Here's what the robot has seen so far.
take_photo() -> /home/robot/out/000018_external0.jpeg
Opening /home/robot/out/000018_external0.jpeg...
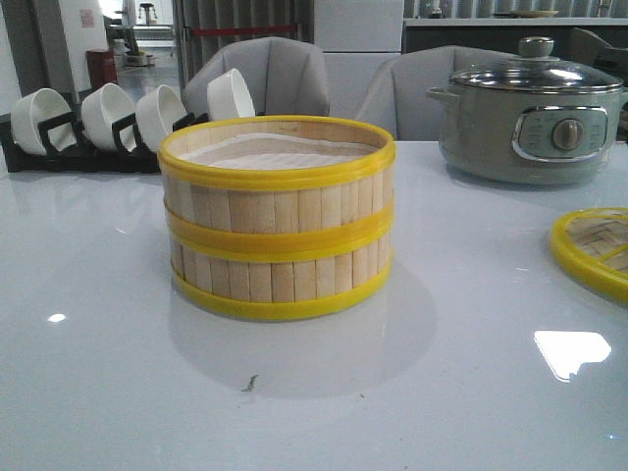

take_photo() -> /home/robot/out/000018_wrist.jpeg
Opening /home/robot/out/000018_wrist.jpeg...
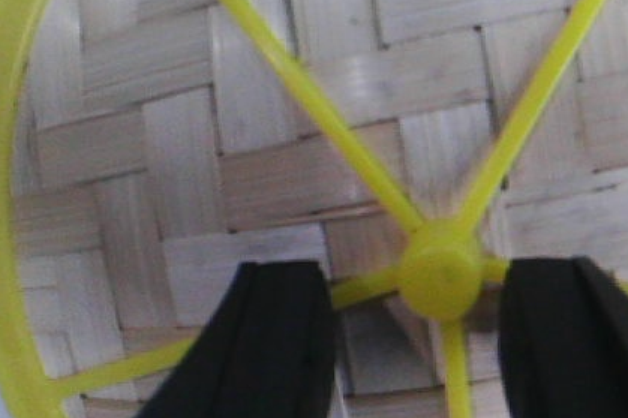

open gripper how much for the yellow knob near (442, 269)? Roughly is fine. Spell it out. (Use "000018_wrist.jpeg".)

Fourteen millimetres

